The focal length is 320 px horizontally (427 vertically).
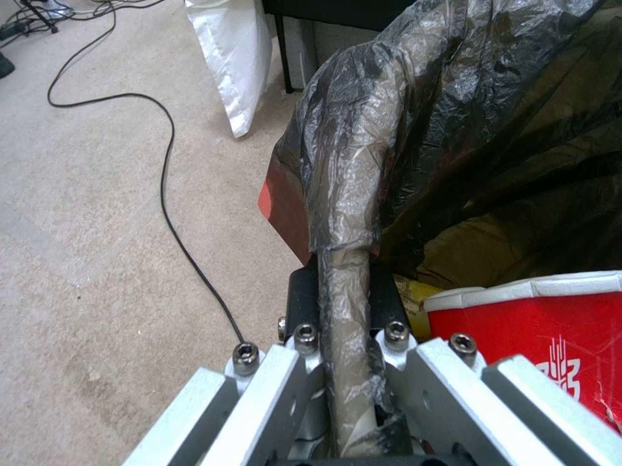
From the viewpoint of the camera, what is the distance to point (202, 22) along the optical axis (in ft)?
2.46

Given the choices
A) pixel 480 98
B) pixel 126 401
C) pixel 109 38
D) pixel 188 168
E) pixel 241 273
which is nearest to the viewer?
pixel 480 98

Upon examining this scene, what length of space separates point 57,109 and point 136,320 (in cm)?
84.5

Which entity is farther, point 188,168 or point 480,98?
point 188,168

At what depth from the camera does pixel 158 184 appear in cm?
82.5

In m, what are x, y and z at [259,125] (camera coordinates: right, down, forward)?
(-0.140, -0.236, 0.909)

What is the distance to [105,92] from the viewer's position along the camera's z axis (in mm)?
1123

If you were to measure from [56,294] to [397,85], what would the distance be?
0.80 m

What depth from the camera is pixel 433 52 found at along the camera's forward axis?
0.14 metres

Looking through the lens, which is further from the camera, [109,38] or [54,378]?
[109,38]

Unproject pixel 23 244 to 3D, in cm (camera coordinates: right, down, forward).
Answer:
(-69.2, 1.9, 76.3)

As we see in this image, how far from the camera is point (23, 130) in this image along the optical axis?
1041 mm

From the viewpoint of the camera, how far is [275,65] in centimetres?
107.3

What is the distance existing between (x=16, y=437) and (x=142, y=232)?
0.35 meters

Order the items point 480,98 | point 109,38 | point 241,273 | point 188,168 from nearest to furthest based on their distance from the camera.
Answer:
point 480,98, point 241,273, point 188,168, point 109,38

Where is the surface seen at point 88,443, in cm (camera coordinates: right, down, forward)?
(-35.6, 25.5, 50.8)

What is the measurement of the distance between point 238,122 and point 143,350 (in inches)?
19.27

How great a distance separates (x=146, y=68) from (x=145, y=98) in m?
0.18

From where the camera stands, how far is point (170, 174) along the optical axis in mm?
841

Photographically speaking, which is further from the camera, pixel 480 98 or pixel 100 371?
pixel 100 371

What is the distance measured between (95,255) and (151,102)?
1.623 ft

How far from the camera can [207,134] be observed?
92.0 centimetres

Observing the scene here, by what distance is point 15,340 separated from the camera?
625mm
